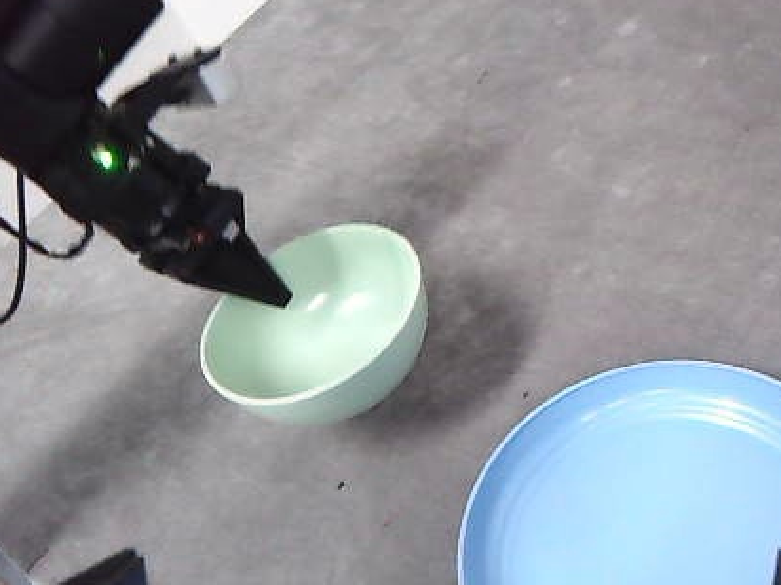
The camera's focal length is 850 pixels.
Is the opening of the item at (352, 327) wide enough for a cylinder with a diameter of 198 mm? nope
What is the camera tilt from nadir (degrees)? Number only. 48
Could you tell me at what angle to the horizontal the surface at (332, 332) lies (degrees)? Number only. 19
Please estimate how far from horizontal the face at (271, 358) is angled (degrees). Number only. 46
